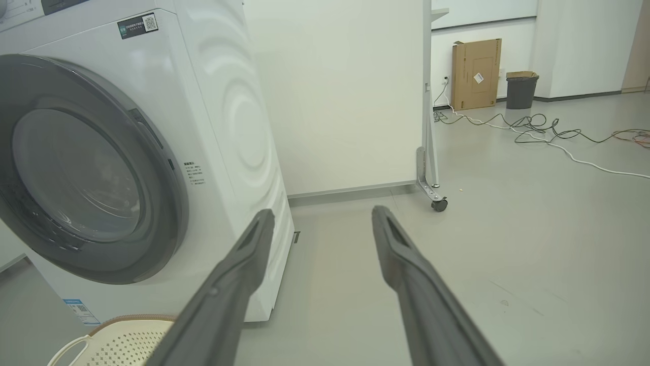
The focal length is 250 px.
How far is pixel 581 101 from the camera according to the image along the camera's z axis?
95.05 inches

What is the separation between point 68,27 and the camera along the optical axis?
379mm

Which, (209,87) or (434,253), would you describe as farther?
(434,253)

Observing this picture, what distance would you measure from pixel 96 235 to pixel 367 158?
0.961 m

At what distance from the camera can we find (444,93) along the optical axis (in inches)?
110.22

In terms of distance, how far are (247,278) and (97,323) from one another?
94.4 centimetres

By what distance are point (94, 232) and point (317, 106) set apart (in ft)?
2.708

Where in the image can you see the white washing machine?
[223, 117]

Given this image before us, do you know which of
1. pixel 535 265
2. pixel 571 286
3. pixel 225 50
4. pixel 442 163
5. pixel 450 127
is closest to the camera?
pixel 225 50

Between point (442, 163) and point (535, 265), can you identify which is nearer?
point (535, 265)

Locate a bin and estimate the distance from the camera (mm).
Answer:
(520,89), 2558 mm

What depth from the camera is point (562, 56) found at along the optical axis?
2.516 meters

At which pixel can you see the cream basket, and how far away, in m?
[122,340], 0.578 m

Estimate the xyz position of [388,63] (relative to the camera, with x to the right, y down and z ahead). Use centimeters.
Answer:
(25.4, -48.1, 99.7)

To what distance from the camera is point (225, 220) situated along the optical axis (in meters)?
0.517

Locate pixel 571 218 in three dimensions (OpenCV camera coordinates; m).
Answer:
(0.884, 0.124, 0.871)

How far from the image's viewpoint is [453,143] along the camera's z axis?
6.016 ft

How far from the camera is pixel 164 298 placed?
62.6 cm

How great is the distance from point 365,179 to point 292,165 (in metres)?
0.351

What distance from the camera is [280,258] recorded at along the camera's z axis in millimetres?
800
